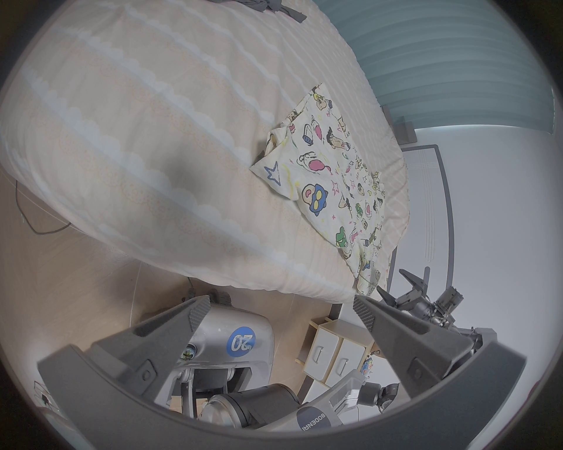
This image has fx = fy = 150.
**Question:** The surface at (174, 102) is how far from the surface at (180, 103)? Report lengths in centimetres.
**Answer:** 0.7 centimetres.

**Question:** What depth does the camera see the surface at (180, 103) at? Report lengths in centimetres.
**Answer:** 10.9 centimetres.

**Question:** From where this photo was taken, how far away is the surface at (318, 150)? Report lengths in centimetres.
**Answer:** 22.4 centimetres.

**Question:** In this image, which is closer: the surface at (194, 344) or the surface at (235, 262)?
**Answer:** The surface at (235, 262).

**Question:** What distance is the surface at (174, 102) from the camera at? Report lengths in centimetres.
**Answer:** 10.4 centimetres.

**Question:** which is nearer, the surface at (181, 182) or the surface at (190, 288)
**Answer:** The surface at (181, 182).

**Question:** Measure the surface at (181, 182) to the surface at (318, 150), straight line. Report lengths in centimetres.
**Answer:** 19.9 centimetres.

